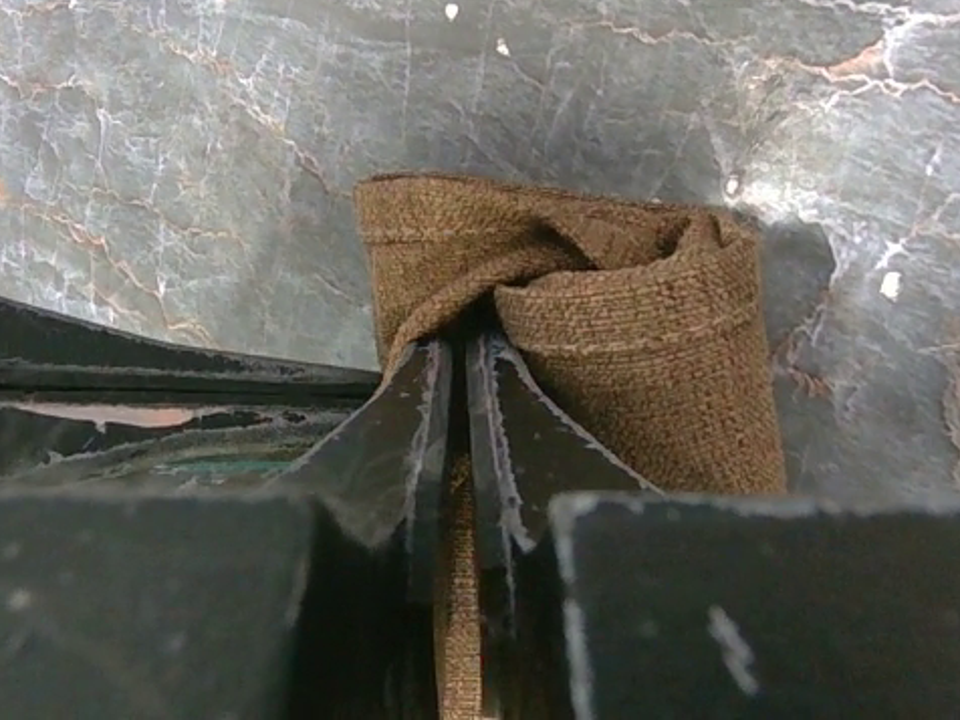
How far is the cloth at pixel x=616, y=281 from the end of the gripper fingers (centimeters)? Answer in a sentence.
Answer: The distance separating the cloth at pixel x=616, y=281 from the fingertips is 3.8 cm.
